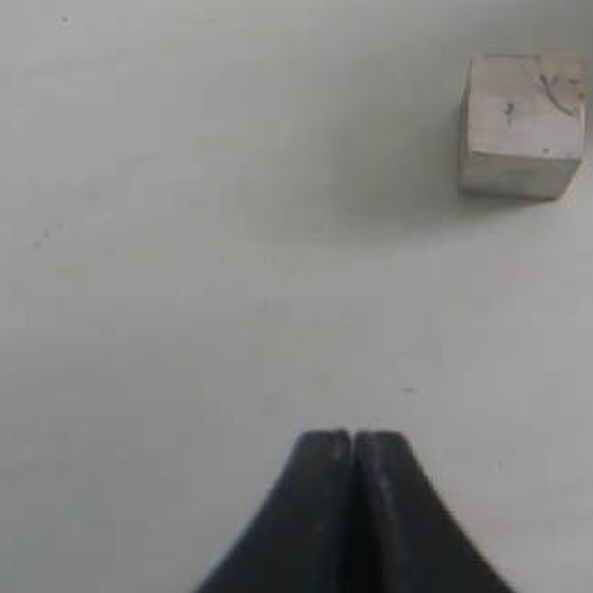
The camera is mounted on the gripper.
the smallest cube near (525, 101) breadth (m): 0.042
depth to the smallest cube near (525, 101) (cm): 32.0
